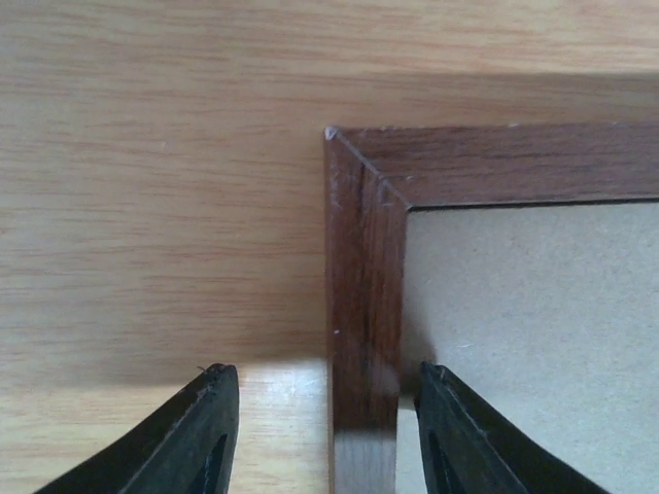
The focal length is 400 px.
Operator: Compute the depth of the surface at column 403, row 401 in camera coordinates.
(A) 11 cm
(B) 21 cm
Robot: A
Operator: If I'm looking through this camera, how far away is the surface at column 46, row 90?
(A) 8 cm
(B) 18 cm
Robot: A
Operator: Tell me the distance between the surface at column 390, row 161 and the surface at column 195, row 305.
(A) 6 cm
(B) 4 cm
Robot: A
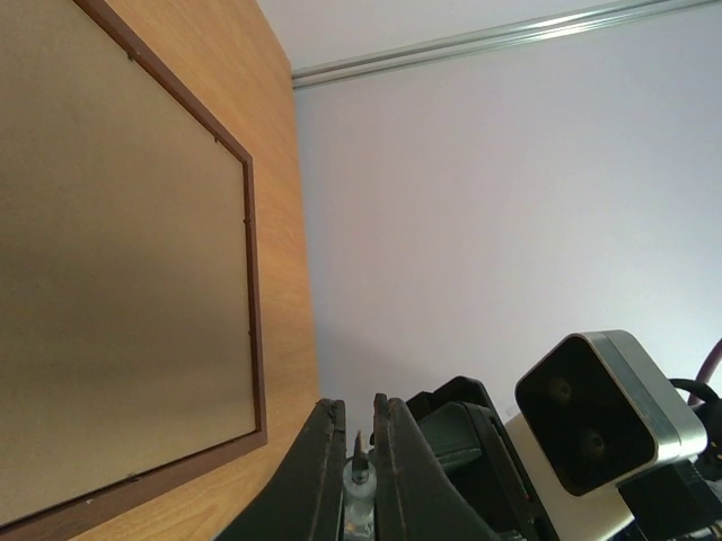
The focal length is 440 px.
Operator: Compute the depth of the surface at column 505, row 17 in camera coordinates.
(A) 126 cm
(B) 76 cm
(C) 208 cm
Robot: B
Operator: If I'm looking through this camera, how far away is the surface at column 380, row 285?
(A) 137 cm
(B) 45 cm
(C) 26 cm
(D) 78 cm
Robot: D
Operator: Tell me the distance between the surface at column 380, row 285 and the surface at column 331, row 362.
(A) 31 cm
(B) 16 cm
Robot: B
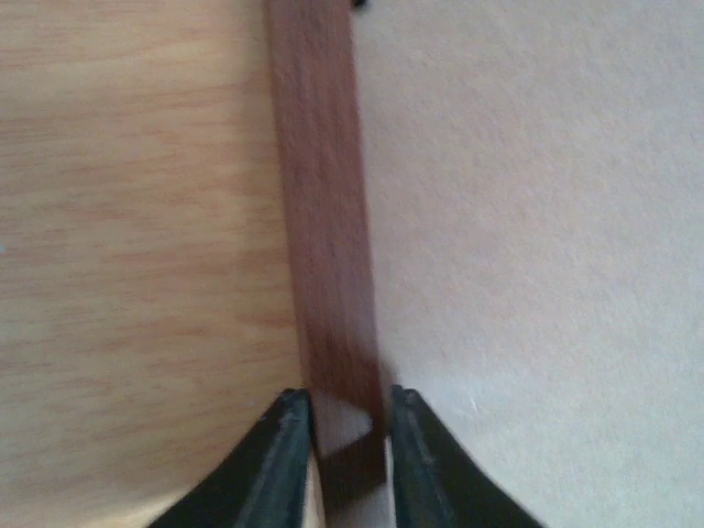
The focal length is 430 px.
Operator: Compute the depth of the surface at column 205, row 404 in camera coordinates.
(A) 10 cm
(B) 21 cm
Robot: A
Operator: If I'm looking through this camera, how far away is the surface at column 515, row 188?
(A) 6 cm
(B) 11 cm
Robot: B
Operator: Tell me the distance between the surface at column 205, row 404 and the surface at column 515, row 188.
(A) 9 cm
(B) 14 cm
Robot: A
